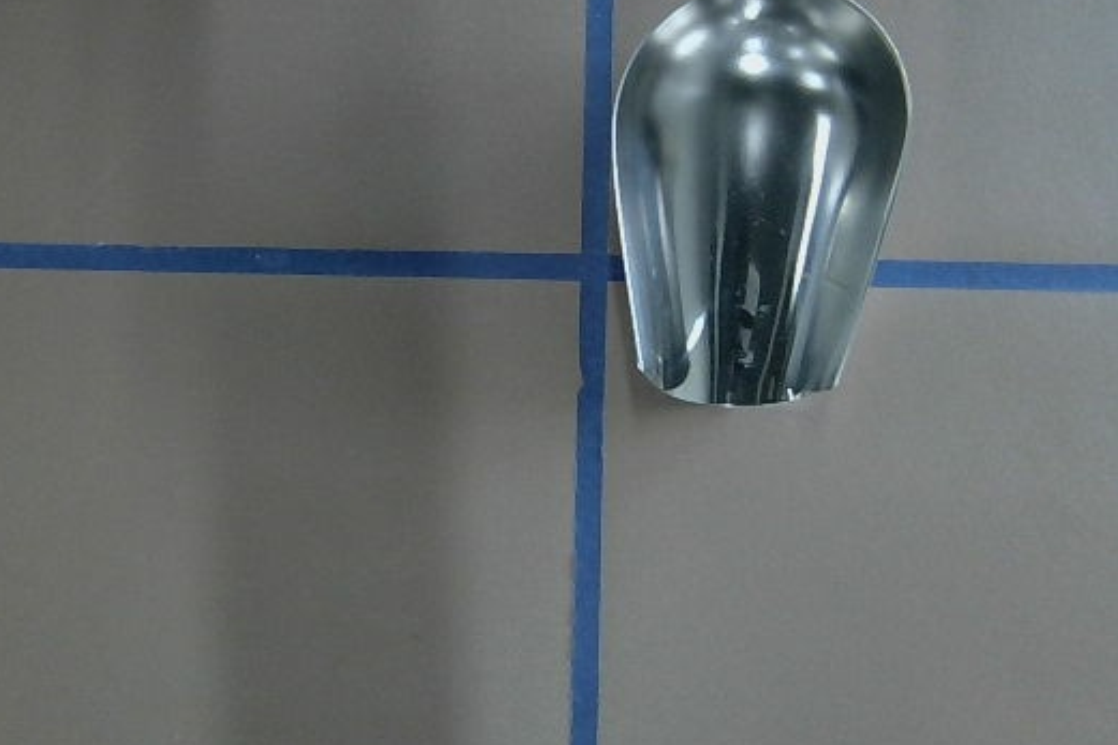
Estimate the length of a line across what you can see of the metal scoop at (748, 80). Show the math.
Real size ~ 9.1 cm
Opposite edges: (633, 58), (907, 111)
Apparent size = sqrt((907 - 633)**2 + (111 - 58)**2) = 279 px
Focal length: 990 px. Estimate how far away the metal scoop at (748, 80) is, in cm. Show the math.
Depth = focal length * real size / apparent size = 990 * 9.1 / 279 = 32.3 cm
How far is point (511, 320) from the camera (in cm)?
37.1
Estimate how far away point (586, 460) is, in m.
0.37
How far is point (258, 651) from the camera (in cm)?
37.2
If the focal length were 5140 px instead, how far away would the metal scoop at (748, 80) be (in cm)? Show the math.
Depth = focal length * real size / apparent size = 5140 * 9.1 / 279 = 167.6 cm
